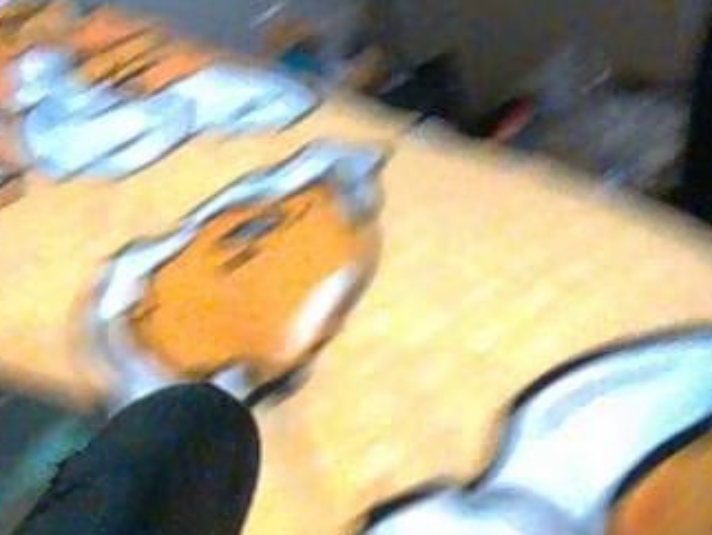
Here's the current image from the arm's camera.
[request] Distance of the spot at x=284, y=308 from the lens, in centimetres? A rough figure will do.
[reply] 34
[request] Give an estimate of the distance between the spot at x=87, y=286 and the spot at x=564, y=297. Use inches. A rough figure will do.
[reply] 8
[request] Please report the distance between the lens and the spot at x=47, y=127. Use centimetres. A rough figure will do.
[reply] 56
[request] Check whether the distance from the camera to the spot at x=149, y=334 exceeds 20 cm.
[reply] Yes.
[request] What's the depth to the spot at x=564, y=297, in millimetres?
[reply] 320
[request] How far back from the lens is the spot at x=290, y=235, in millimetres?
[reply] 378
